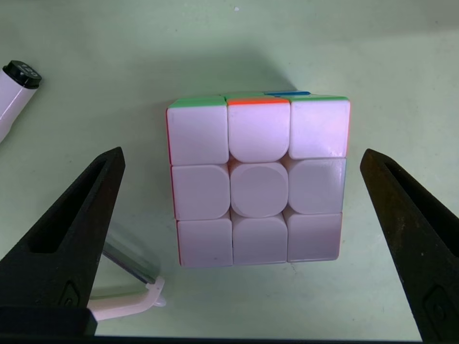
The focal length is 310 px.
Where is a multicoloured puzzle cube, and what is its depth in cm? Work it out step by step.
Position in the image: (257, 141)
Endpoints: (172, 182), (344, 173)
Apparent size = sqrt((344 - 172)^2 + (182 - 173)^2) = 172 px
Real size ≈ 5.7 cm
Depth = focal length * real size / apparent size = 310 * 5.7 / 172 = 10.3 cm
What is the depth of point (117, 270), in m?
0.17
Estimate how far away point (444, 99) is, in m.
0.15
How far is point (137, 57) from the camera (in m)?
0.14
